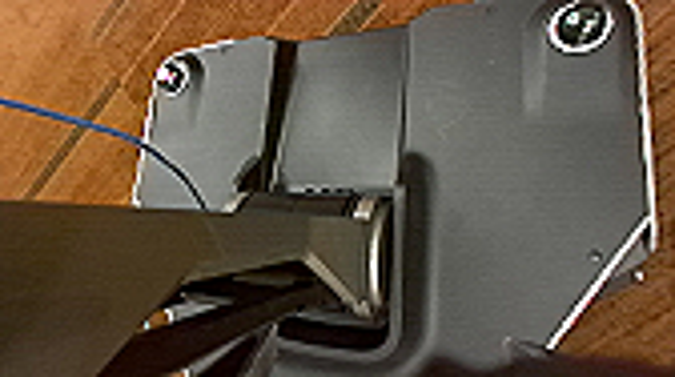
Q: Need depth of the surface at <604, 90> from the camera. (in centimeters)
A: Looks like 36.1 cm.
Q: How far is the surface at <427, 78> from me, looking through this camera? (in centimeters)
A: 42.2 cm from the camera.
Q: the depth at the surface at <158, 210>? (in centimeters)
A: Depth: 15.5 cm.
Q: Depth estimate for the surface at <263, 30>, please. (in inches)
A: It's roughly 31.6 in from the lens.
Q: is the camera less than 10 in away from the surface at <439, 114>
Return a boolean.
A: false
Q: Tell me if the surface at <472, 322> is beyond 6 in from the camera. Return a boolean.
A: true
